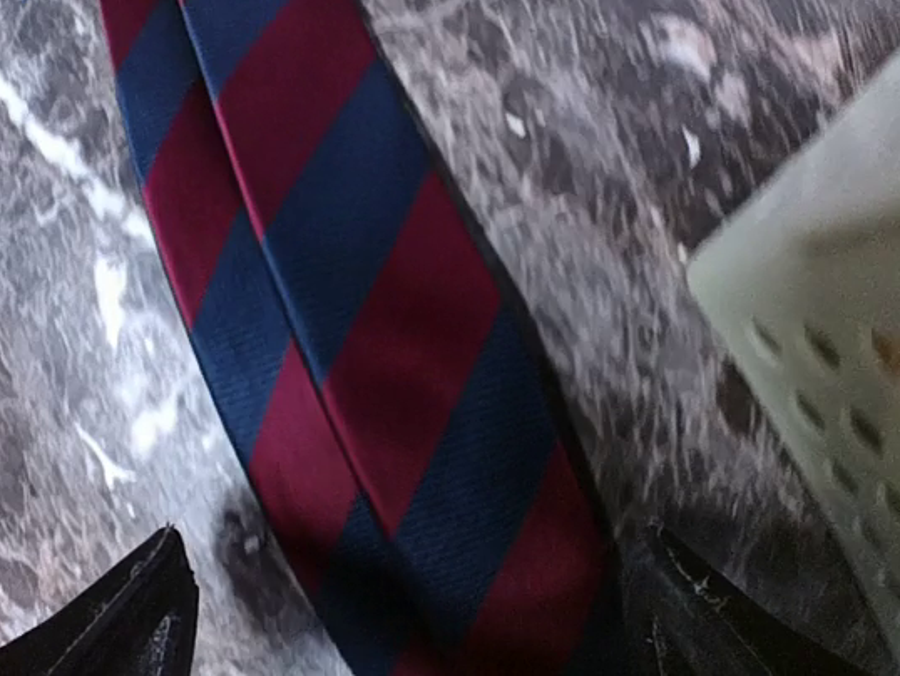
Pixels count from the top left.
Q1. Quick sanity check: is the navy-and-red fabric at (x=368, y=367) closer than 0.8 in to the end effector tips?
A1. no

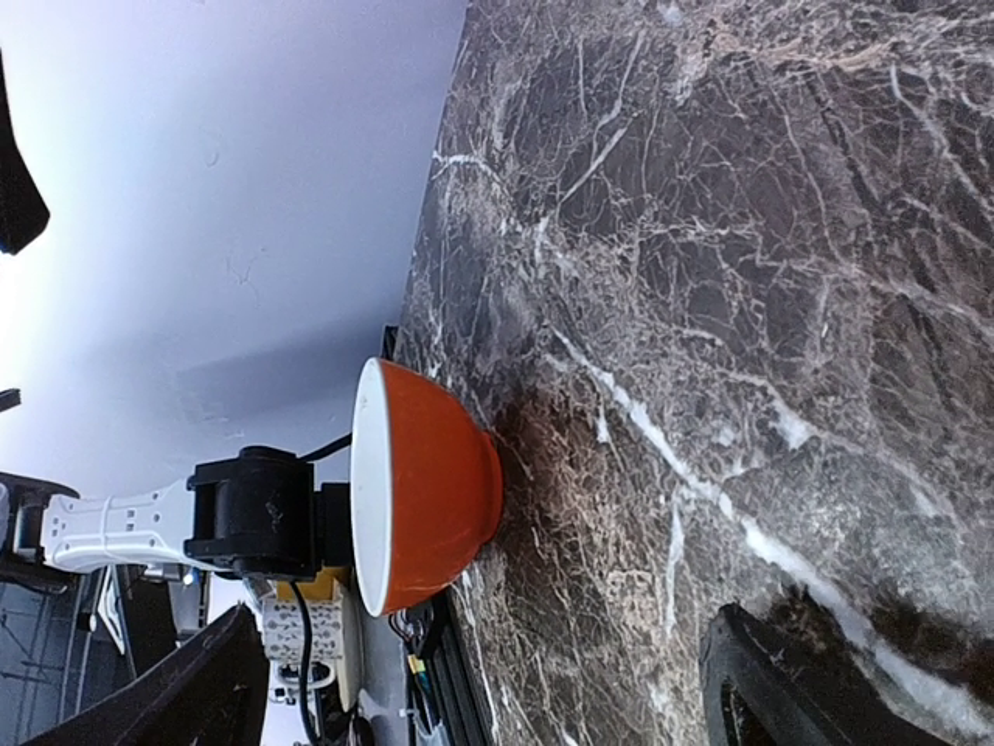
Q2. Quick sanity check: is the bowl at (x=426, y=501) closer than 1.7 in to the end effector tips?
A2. no

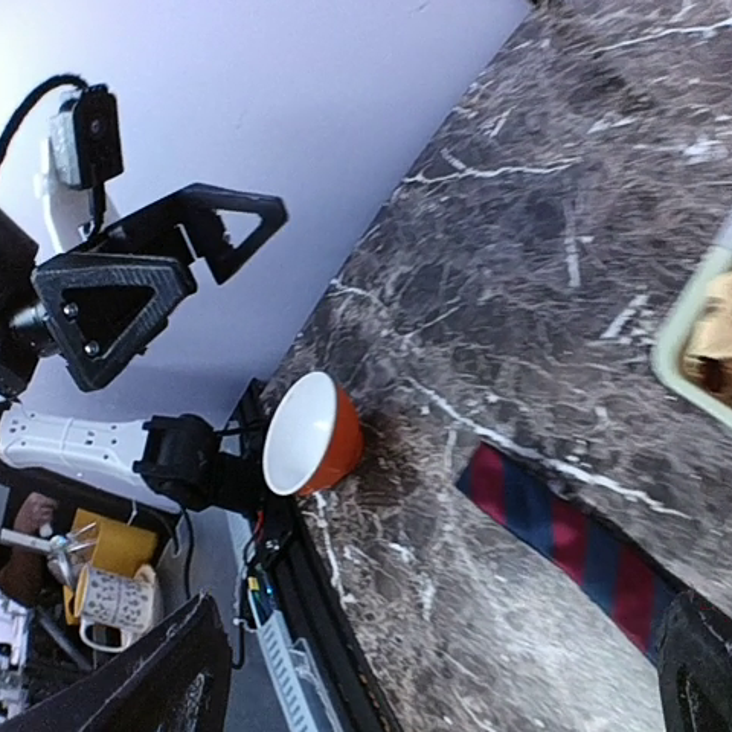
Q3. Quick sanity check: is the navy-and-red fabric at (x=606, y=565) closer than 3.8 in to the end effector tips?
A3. no

